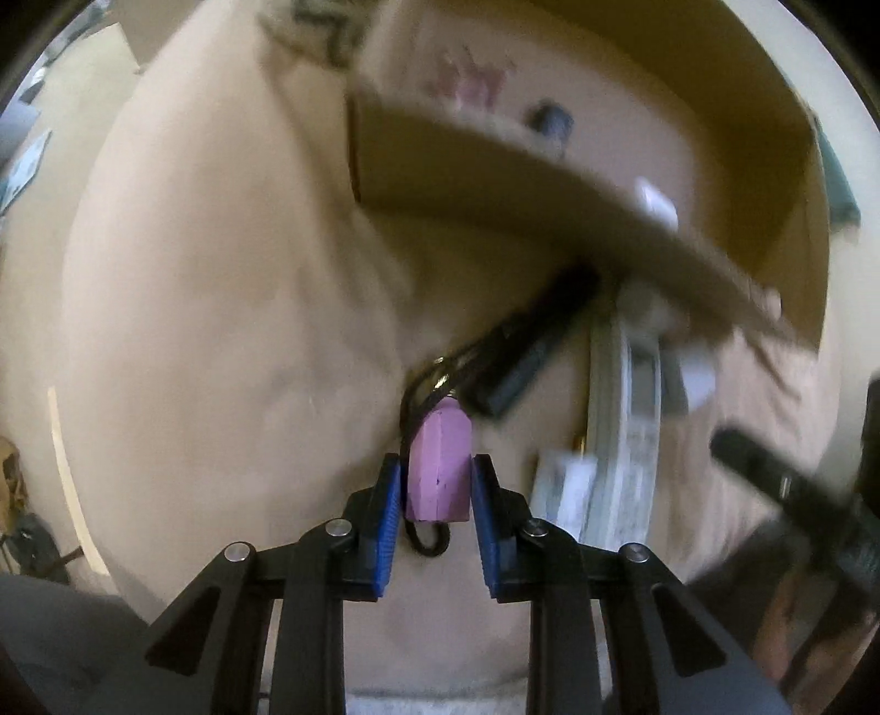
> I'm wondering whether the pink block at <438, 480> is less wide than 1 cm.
No.
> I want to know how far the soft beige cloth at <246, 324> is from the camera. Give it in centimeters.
13 cm.
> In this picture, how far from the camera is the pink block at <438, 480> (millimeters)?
107 mm.
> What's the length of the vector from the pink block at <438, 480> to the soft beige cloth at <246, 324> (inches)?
4 in.
